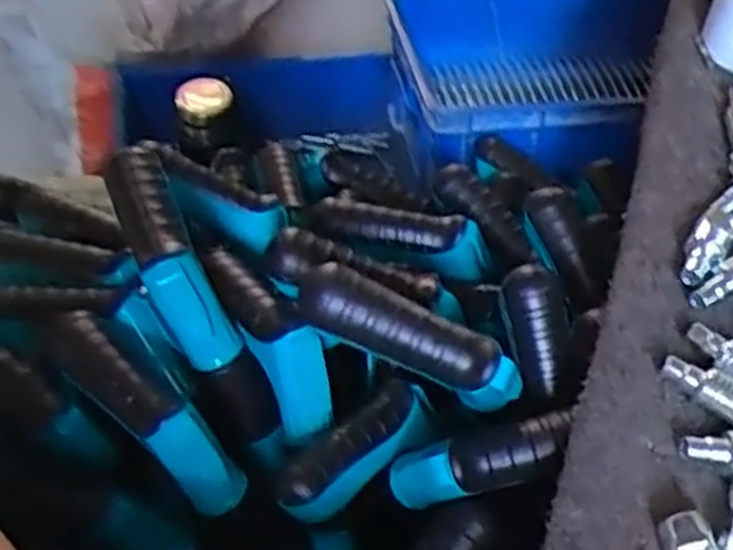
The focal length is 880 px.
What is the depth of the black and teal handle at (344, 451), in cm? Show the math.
Endpoints: (284, 510), (423, 395)
Physical span: about 10.6 cm
Apparent span = sqrt((423 - 284)^2 + (510 - 395)^2) = 180 px
Depth = focal length * physical span / apparent span = 880 * 10.6 / 180 = 51.8 cm
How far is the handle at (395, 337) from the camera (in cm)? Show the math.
Endpoints: (300, 278), (520, 394)
Physical span: about 13.0 cm
Apparent span = sqrt((520 - 300)^2 + (394 - 278)^2) = 249 px
Depth = focal length * physical span / apparent span = 880 * 13.0 / 249 = 45.9 cm
